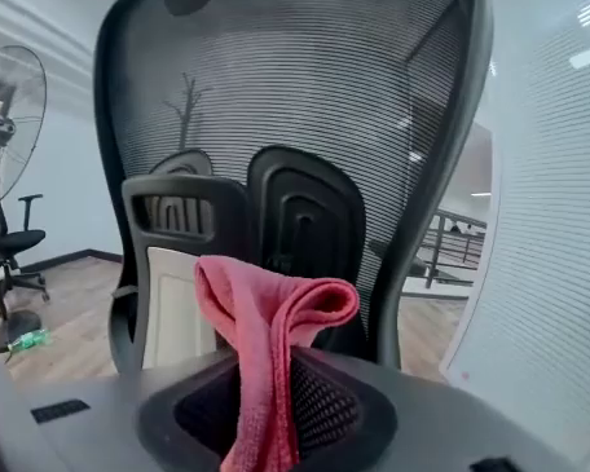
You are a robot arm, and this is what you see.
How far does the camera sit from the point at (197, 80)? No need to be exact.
Roughly 0.17 metres
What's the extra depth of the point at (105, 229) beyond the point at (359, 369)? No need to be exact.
Roughly 1.50 metres
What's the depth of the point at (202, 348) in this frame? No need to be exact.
Roughly 0.14 metres
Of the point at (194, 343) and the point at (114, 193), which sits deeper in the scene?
The point at (114, 193)
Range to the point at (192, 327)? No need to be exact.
Roughly 0.14 metres
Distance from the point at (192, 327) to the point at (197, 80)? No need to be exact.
Roughly 0.25 metres
